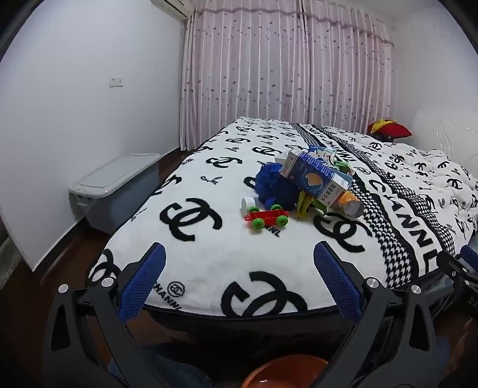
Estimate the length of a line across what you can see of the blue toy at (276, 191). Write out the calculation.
Actual span ≈ 9.5 cm
Opposite edges: (260, 169), (290, 210)
Apparent span = √((290 - 260)² + (210 - 169)²) = 51 px
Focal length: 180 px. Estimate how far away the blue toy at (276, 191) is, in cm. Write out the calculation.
Distance = focal length · actual span / apparent span = 180 · 9.5 / 51 = 33.5 cm
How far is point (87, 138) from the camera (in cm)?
92.7
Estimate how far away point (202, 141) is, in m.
2.525
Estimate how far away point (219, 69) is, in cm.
200.0
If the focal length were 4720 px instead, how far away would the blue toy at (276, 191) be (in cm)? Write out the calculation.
Distance = focal length · actual span / apparent span = 4720 · 9.5 / 51 = 879.2 cm
